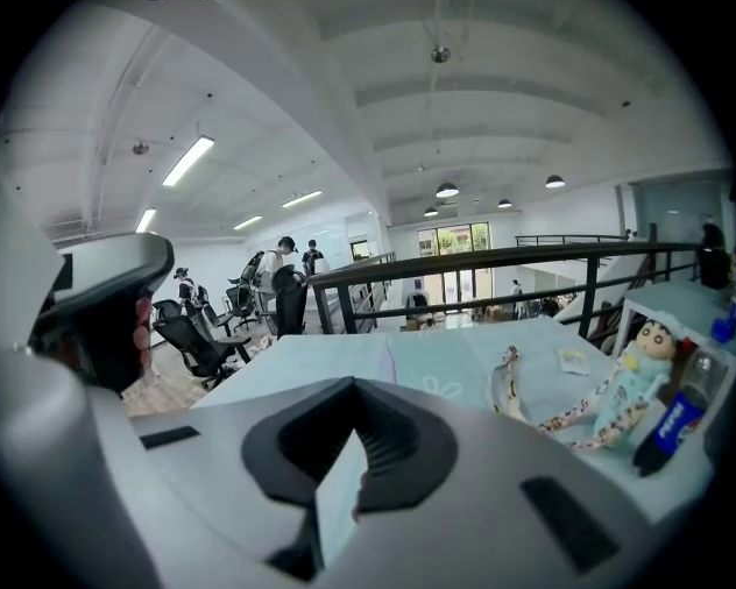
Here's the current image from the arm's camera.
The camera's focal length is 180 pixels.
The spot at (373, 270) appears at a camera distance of 0.808 meters.
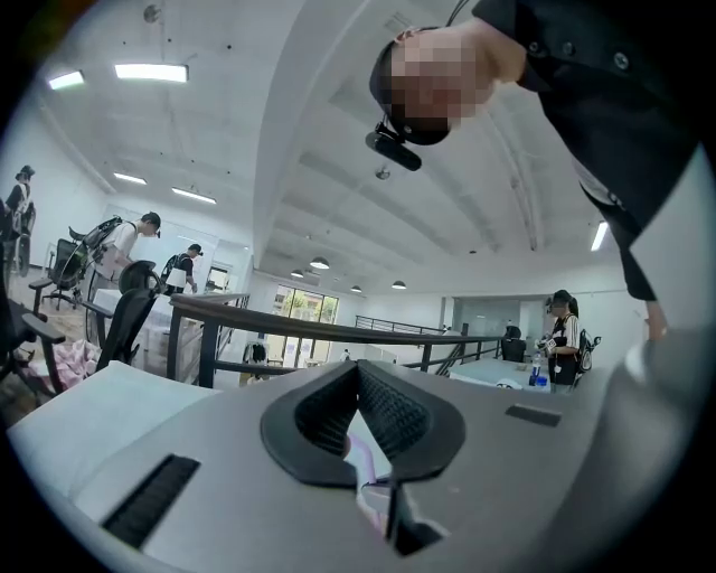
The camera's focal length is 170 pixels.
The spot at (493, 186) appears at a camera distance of 2.311 meters.
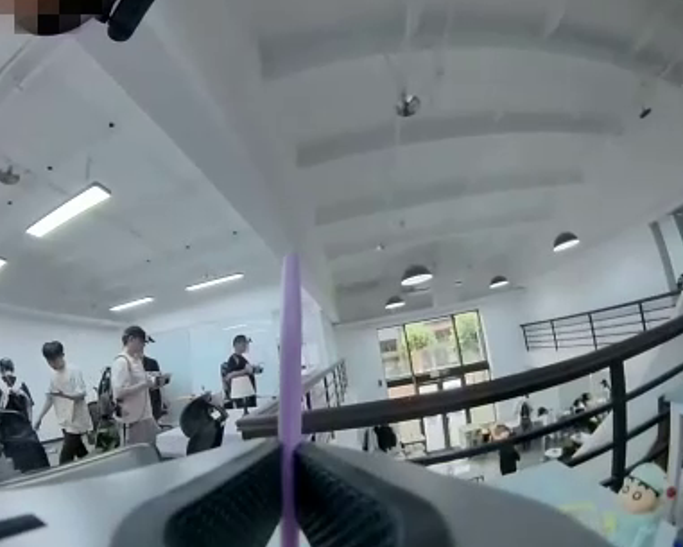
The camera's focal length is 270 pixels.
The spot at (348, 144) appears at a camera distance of 3.342 meters.
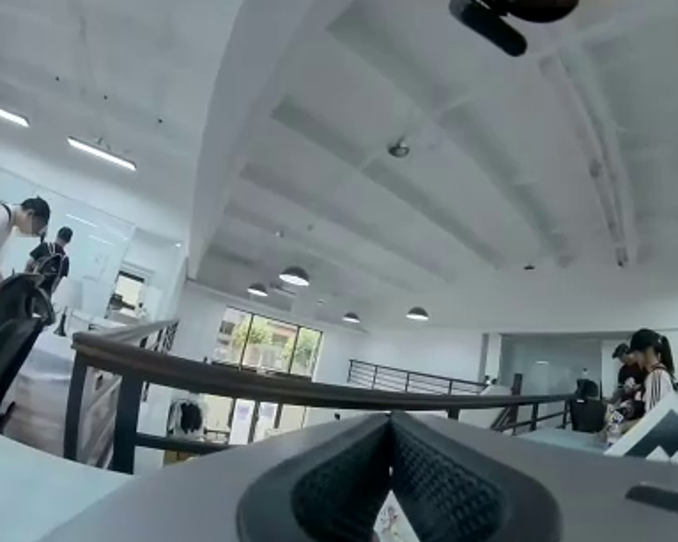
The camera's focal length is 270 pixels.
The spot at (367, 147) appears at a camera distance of 3.318 meters.
